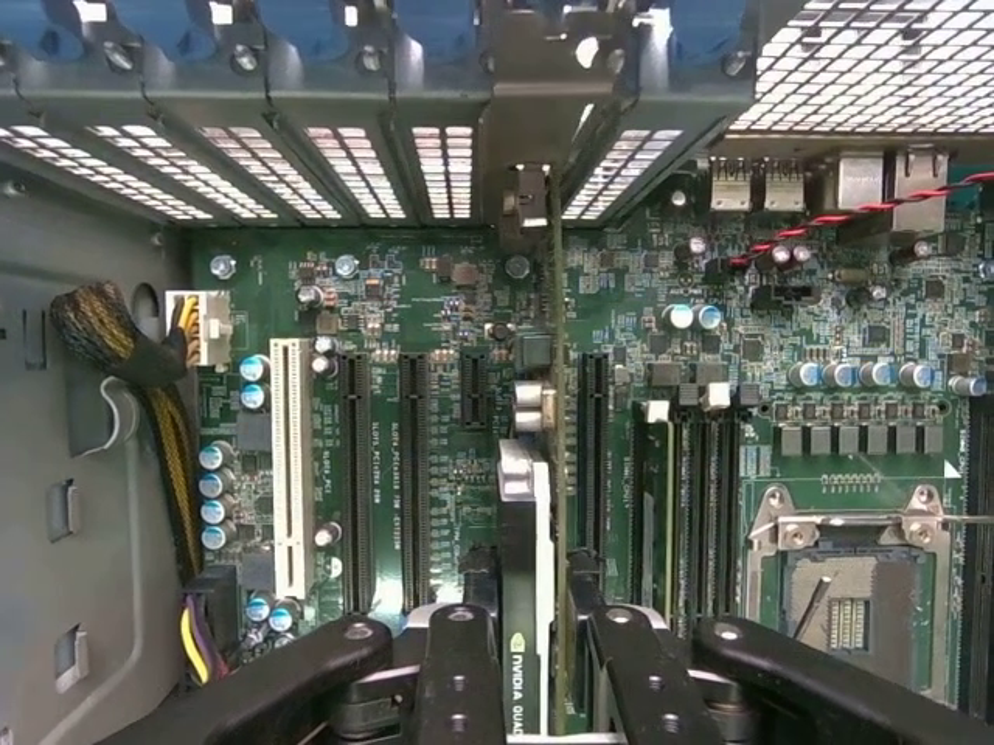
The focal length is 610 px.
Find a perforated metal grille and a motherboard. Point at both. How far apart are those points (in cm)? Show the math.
Perforated metal grille: pixel (858, 65), depth ≈ 13.5 cm
Motherboard: pixel (764, 433), depth ≈ 21.8 cm
Gap across the image ≈ 9.1 cm
Depth gap = 21.8 - 13.5 = 8.3 cm
Distance = √(gap across the image² + depth gap²) = √(9.1² + 8.3²) = 12.3 cm
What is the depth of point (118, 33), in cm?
9.6
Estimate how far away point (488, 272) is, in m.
0.212
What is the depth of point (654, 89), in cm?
10.2
